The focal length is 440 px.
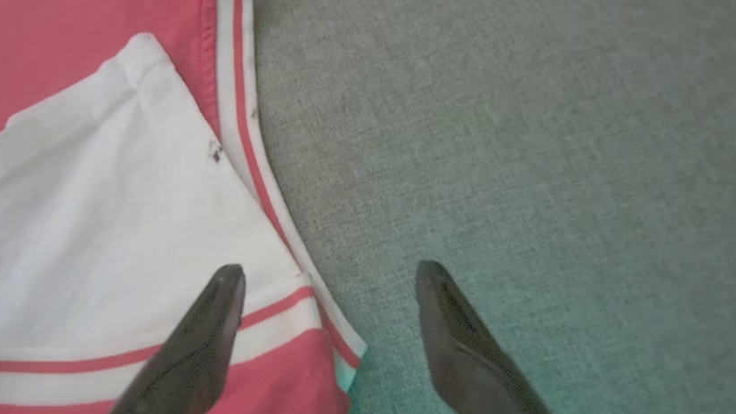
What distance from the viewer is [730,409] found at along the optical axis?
0.364 ft

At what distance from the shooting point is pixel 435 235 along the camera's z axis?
138mm

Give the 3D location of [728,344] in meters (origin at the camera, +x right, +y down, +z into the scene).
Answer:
(0.093, 0.035, 0.117)

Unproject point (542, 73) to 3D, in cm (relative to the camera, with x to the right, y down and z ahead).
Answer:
(5.7, -4.3, 15.3)

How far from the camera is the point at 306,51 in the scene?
169 mm

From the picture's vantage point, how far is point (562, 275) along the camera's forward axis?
13.0 centimetres

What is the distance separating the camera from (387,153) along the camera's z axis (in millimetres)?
149

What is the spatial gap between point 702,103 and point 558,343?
0.09 m

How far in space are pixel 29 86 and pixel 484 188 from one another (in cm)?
19.0

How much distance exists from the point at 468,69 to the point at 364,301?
86 mm

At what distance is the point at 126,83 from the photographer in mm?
169

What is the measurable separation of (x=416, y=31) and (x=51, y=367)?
0.17m

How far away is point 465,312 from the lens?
3.59 inches

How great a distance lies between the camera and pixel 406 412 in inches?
4.81

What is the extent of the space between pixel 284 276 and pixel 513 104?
0.09m

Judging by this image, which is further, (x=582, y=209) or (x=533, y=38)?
(x=533, y=38)

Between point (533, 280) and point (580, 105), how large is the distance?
0.193 feet

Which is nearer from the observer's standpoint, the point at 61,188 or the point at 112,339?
the point at 112,339

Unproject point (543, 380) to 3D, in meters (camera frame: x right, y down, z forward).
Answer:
(0.047, 0.047, 0.120)

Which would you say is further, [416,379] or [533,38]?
[533,38]

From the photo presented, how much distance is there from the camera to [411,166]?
14.7 cm
